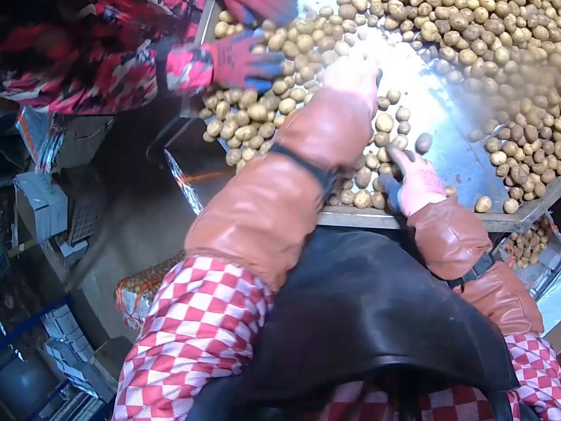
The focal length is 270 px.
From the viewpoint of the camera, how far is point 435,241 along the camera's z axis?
0.319 metres

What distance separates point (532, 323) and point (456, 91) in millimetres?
435

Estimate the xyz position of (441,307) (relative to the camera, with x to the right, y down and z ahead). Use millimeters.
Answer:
(139, 90, 194)

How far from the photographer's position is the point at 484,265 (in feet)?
0.928

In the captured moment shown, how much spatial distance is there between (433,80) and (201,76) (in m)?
0.441

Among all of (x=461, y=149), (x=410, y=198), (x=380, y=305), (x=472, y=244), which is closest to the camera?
(x=380, y=305)

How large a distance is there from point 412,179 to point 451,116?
192 millimetres

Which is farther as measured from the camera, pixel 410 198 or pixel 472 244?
pixel 410 198

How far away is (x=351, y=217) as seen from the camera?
0.471 meters

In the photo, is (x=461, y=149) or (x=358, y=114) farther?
(x=461, y=149)

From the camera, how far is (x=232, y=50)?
1.383 ft

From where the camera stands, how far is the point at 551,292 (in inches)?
18.28

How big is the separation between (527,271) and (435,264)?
681 millimetres

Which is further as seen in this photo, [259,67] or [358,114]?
[259,67]

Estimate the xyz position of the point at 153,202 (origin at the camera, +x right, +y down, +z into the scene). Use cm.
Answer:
(-79.4, -4.1, 151.9)

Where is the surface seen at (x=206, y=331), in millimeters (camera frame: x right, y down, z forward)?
(-60, 93, 186)

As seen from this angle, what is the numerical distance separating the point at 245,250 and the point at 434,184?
0.310 m

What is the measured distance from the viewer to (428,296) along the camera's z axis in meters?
0.209

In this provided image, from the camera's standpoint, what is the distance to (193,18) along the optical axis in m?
0.480

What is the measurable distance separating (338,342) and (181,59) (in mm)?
465

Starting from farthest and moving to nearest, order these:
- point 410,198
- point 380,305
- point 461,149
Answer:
1. point 461,149
2. point 410,198
3. point 380,305

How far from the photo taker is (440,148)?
44.5 cm

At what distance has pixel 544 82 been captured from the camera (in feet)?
0.892
